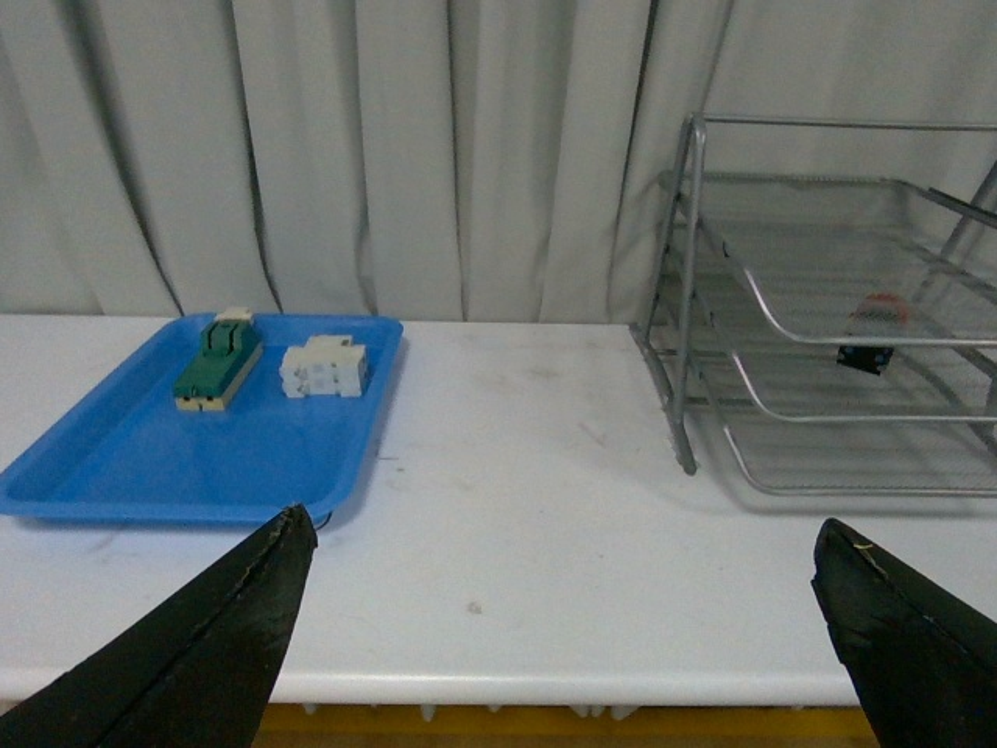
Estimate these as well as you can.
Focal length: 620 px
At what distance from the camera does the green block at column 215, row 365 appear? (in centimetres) 60.7 centimetres
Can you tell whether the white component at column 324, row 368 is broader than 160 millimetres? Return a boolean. false
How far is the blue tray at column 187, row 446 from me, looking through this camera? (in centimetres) 54.3 centimetres
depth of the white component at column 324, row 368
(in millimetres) 603 millimetres
